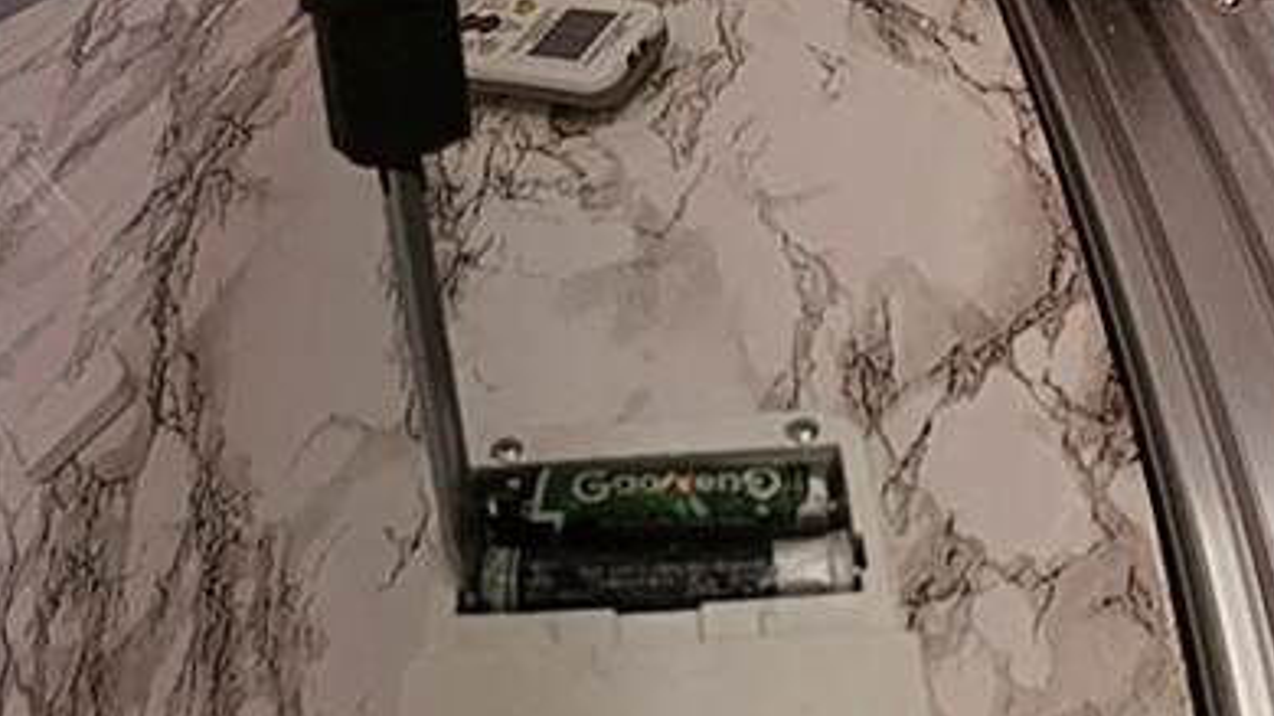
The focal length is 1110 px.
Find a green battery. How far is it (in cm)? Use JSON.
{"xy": [703, 495], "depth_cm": 12.7}
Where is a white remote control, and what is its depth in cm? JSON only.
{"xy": [553, 47], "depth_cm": 37.2}
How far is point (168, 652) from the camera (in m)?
0.31
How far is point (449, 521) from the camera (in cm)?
12.0
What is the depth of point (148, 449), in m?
0.36
